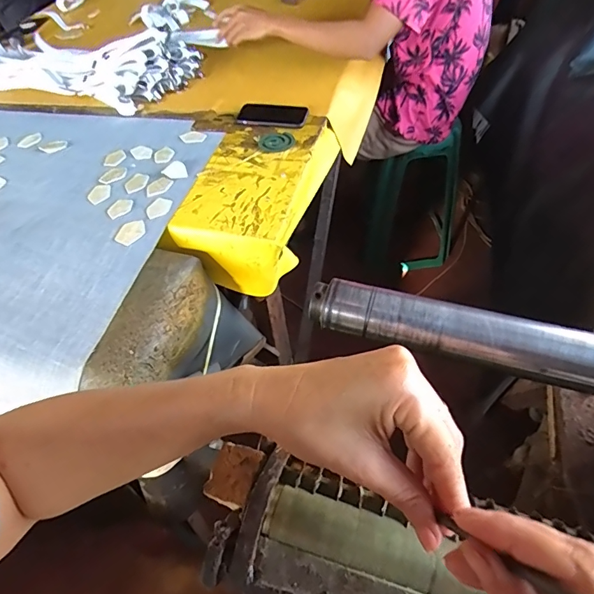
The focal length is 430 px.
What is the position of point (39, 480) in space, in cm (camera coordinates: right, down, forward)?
(-16.2, 11.5, 27.2)

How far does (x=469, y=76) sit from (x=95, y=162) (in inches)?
42.91

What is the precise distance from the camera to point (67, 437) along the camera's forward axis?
0.857ft

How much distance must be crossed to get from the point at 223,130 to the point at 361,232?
32.87 inches

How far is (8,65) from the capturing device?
1.23 metres

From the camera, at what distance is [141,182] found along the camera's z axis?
825 mm

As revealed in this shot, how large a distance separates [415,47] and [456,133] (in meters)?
0.33

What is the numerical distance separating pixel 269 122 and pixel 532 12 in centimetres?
144.1

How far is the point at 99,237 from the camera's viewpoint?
0.72 metres

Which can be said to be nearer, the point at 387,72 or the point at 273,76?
the point at 273,76

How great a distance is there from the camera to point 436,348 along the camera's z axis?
0.29m

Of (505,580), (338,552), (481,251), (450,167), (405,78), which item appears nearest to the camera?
(505,580)

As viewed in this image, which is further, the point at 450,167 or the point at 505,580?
the point at 450,167

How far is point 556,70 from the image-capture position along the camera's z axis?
3.983 feet

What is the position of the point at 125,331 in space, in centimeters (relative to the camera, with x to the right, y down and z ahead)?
(-24.4, 4.9, 61.5)

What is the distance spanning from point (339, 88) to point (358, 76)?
0.11 m

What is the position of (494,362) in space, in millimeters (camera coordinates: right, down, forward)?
(132, 44, 288)

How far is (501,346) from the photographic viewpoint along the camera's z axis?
28.6cm

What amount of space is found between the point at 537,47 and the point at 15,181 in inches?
56.51

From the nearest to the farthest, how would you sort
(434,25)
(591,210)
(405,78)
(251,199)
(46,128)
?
1. (251,199)
2. (591,210)
3. (46,128)
4. (434,25)
5. (405,78)

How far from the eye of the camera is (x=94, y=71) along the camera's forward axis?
43.62 inches

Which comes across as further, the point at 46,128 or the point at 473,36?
the point at 473,36

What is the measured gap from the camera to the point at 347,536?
0.881 ft
